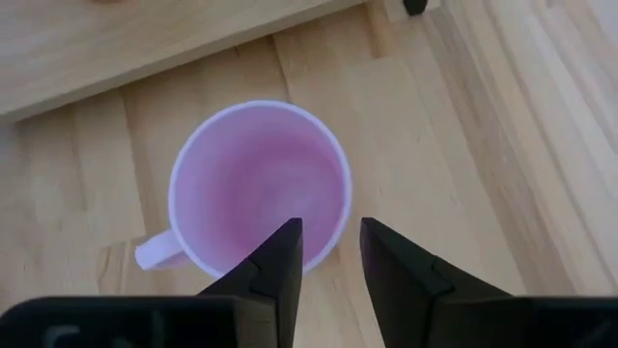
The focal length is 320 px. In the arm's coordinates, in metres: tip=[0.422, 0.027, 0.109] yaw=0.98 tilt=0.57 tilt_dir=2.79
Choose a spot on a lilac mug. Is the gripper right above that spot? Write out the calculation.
Lilac mug: pixel (261, 172)
Going straight down, the gripper lands at: (346, 234)
Gap right in the picture ≈ -0.055 m
Gap up in the picture ≈ 0.041 m
Picture right, in the arm's axes = (cos(yaw), sin(yaw)) = (cos(0.98), sin(0.98)) = (0.557, 0.830)
Picture up, in the arm's axes = (-sin(yaw), cos(yaw)) = (-0.830, 0.557)
Move = gap right × picture right + gap up × picture up = -0.055 × (0.557, 0.830) + 0.041 × (-0.830, 0.557) = (-0.065, -0.023) m
New position = tip + move = (0.422, 0.027) + (-0.065, -0.023) = (0.357, 0.004) m
Distance to move = √((-0.065)² + (-0.023)²) = 0.069 m
Lined up (within 0.02 m)? 0.069 ≥ 0.02, so no
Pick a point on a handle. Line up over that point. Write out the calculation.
Handle: pixel (159, 254)
Going straight down, the gripper lands at: (346, 234)
Gap right in the picture ≈ -0.091 m
Gap up in the picture ≈ -0.011 m
Picture right, in the arm's axes = (cos(yaw), sin(yaw)) = (cos(0.98), sin(0.98)) = (0.557, 0.830)
Picture up, in the arm's axes = (-sin(yaw), cos(yaw)) = (-0.830, 0.557)
Move = gap right × picture right + gap up × picture up = -0.091 × (0.557, 0.830) + (-0.011) × (-0.830, 0.557) = (-0.042, -0.082) m
New position = tip + move = (0.422, 0.027) + (-0.042, -0.082) = (0.380, -0.055) m
Distance to move = √((-0.042)² + (-0.082)²) = 0.092 m
Lined up before the move (within 0.02 m)? 0.092 ≥ 0.02, so no
